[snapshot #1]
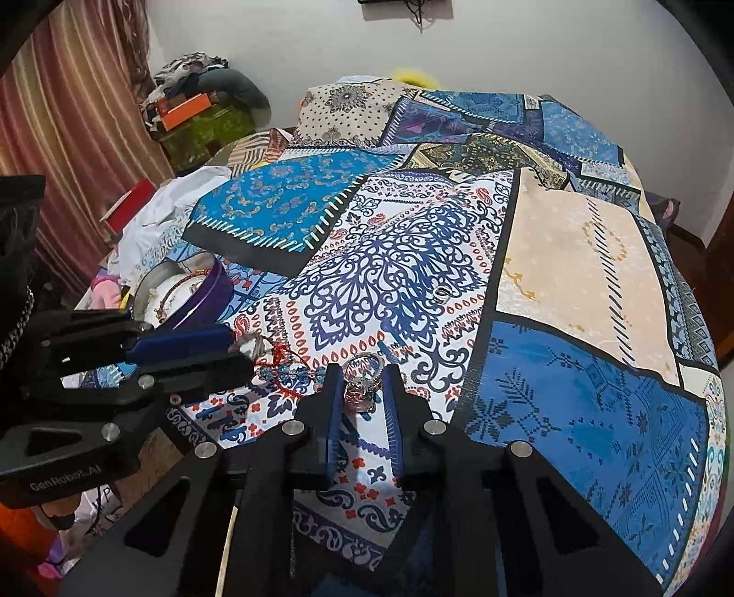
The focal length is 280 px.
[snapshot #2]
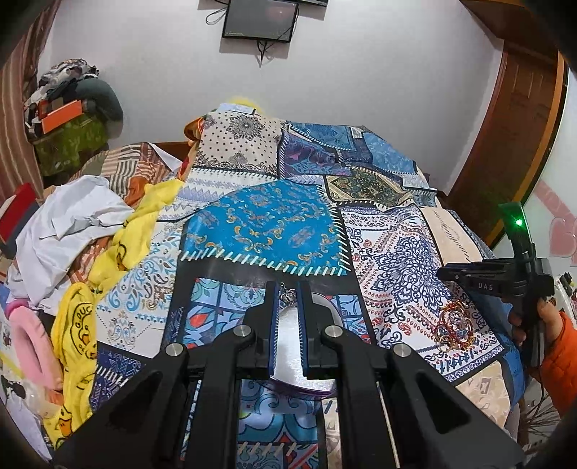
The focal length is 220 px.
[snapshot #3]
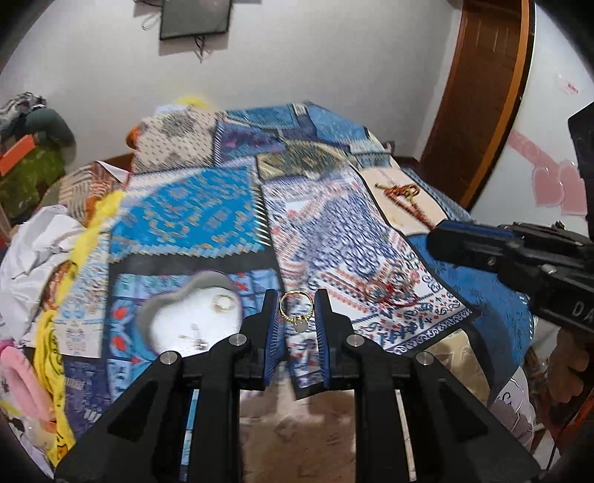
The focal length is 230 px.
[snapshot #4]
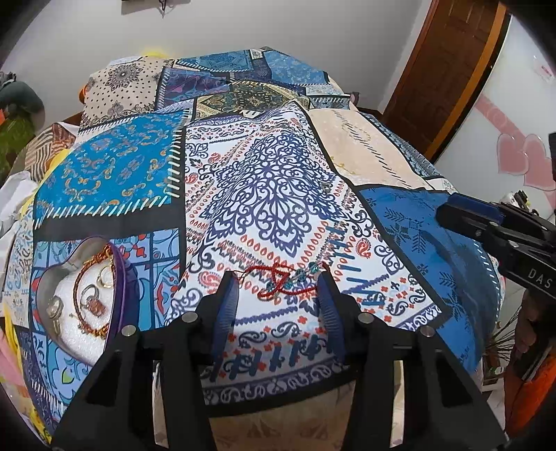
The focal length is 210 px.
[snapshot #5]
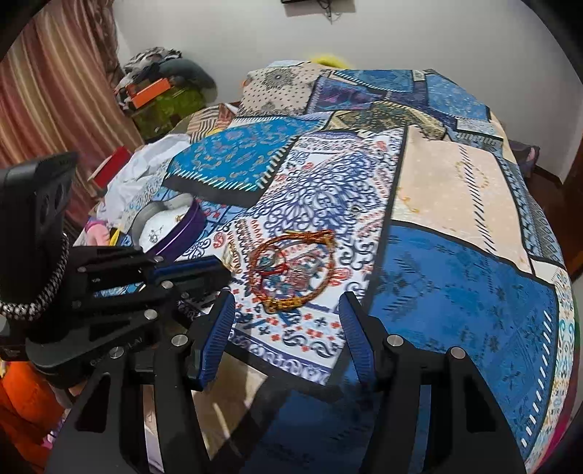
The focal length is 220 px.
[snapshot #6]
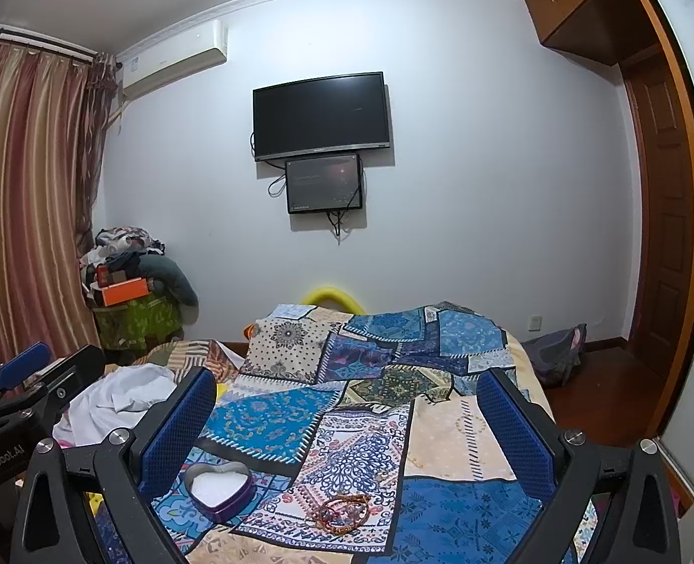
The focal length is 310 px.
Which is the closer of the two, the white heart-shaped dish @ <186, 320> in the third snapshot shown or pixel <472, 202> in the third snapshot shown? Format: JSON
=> {"answer": "white heart-shaped dish @ <186, 320> in the third snapshot shown"}
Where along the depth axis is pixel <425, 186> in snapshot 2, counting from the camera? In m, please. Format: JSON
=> {"answer_m": 0.621}
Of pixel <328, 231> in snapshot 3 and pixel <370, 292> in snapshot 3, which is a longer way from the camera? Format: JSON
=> {"answer": "pixel <328, 231> in snapshot 3"}
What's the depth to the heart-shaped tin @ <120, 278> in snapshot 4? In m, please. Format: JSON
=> {"answer_m": 0.113}
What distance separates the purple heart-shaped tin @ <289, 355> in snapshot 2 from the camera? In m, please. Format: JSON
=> {"answer_m": 0.169}
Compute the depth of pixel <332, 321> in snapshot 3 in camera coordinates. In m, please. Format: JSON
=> {"answer_m": 0.092}
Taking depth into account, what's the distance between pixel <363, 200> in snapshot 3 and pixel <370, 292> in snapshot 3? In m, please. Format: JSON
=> {"answer_m": 0.143}
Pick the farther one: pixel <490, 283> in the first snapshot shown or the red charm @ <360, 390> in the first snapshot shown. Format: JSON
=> {"answer": "pixel <490, 283> in the first snapshot shown"}
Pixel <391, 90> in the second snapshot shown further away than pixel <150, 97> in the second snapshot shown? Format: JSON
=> {"answer": true}
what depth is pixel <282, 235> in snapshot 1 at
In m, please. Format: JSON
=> {"answer_m": 0.270}
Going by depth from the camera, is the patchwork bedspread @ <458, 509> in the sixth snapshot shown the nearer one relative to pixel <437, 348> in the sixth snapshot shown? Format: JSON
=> {"answer": true}
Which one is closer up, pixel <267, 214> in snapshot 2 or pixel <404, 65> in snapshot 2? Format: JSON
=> {"answer": "pixel <267, 214> in snapshot 2"}
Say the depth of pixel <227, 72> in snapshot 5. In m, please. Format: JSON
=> {"answer_m": 1.288}
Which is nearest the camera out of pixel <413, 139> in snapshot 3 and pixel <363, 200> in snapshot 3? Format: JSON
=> {"answer": "pixel <363, 200> in snapshot 3"}
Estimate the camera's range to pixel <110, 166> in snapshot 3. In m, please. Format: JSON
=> {"answer_m": 0.654}
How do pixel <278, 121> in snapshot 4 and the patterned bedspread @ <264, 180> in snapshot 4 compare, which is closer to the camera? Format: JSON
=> {"answer": "patterned bedspread @ <264, 180> in snapshot 4"}
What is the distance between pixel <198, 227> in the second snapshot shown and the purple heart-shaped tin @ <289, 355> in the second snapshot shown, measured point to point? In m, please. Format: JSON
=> {"answer_m": 0.187}
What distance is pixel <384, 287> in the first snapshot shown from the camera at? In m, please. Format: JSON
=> {"answer_m": 0.153}
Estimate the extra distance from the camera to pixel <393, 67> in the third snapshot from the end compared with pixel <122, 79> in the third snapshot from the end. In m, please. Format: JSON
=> {"answer_m": 1.082}
